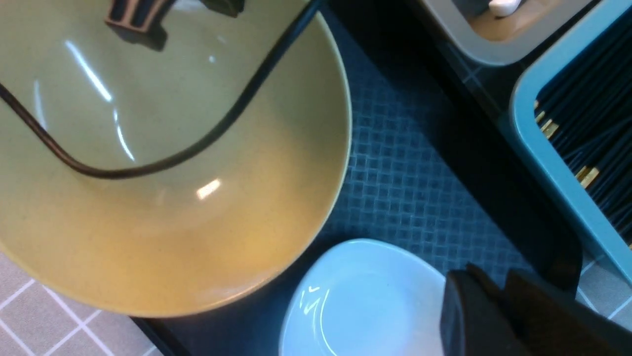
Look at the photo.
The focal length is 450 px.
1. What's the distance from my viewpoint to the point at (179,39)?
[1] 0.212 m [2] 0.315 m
[2]
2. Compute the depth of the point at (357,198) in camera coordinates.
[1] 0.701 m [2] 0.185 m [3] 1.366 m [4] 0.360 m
[4]
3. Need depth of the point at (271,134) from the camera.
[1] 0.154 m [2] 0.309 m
[2]
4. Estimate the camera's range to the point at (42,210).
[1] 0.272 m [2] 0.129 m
[1]
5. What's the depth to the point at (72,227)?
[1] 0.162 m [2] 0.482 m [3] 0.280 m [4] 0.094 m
[3]
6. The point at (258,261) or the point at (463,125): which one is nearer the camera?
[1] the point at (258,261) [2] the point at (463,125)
[1]
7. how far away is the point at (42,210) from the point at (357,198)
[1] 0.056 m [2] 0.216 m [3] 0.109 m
[2]
